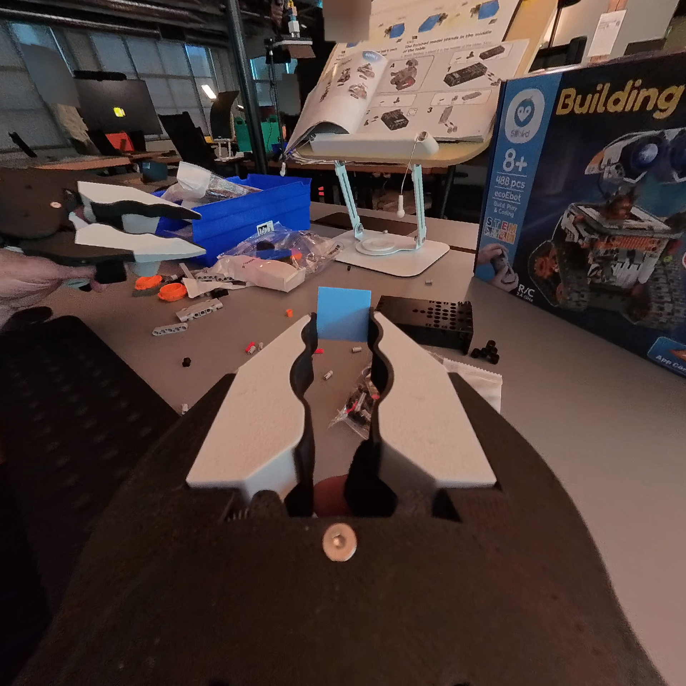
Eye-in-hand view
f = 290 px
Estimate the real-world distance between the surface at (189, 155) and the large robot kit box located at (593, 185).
The distance from the surface at (189, 155) to the large robot kit box located at (593, 185) is 300.5 cm.
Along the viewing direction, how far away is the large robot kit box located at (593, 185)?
The large robot kit box located at (593, 185) has a depth from the camera of 26.2 cm.
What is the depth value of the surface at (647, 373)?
The distance from the camera to the surface at (647, 373) is 26.3 cm.
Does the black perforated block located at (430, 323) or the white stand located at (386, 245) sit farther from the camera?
When the black perforated block located at (430, 323) and the white stand located at (386, 245) are compared by camera distance, the farther is the white stand.
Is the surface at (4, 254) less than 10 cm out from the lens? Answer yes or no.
No.
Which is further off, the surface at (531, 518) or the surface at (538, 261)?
From the camera's viewpoint, the farther of the surface at (531, 518) and the surface at (538, 261) is the surface at (538, 261).
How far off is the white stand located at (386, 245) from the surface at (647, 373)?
From the surface at (647, 373) to the white stand located at (386, 245) it is 39.0 cm.
